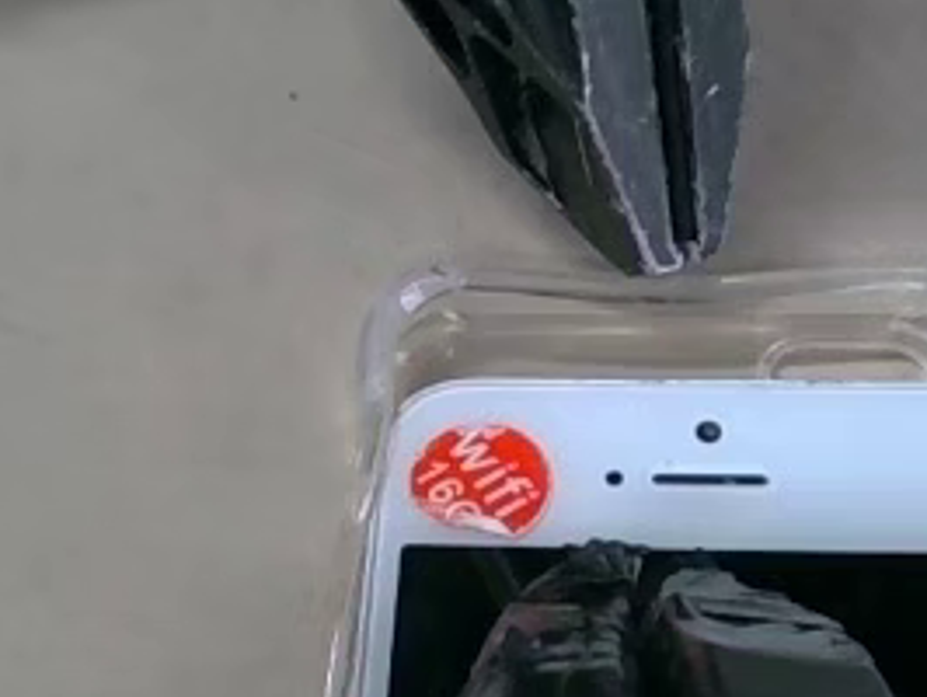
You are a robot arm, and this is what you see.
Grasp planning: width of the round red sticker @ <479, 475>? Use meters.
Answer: 0.011 meters
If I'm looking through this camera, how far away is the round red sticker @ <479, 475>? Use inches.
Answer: 4.5 inches
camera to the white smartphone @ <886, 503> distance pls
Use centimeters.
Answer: 11.4 centimeters
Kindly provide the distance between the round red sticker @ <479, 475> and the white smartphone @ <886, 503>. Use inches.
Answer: 1.3 inches
